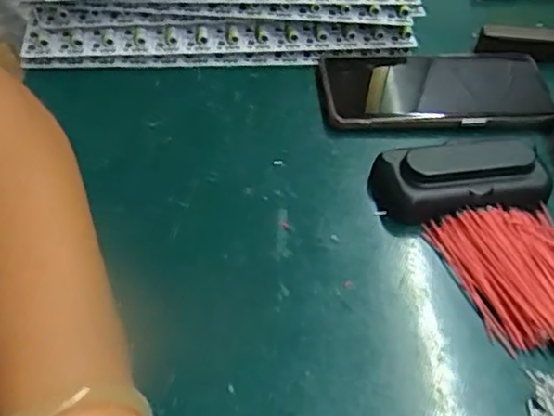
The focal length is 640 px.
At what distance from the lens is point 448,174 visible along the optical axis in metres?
0.378

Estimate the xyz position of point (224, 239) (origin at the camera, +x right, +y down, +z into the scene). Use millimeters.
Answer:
(-30, 18, 370)

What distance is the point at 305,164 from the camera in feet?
1.349

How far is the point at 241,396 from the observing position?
0.308 meters

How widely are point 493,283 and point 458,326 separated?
0.107 feet

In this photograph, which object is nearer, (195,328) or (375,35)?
(195,328)

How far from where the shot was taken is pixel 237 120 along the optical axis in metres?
0.437

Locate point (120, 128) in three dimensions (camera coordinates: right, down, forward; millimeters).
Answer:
(-102, -52, 421)

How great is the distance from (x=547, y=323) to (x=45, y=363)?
24.1 centimetres

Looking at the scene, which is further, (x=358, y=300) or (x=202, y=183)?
(x=202, y=183)

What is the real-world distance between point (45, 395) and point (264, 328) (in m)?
0.129

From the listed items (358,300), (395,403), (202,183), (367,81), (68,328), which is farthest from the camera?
(367,81)

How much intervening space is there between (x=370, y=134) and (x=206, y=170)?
11.7 cm

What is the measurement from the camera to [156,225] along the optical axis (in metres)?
0.374

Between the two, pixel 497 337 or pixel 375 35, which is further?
pixel 375 35

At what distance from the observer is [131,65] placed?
1.536 ft

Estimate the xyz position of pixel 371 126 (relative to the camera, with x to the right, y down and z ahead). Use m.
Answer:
(0.065, -0.056, 0.438)

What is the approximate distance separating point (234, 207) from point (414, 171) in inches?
4.33

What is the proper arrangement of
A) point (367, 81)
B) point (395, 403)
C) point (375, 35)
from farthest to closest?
1. point (367, 81)
2. point (375, 35)
3. point (395, 403)

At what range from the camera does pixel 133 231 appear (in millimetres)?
367

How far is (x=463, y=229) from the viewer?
1.224 feet

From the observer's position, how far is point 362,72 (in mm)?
531

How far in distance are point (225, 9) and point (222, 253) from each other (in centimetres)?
20.1
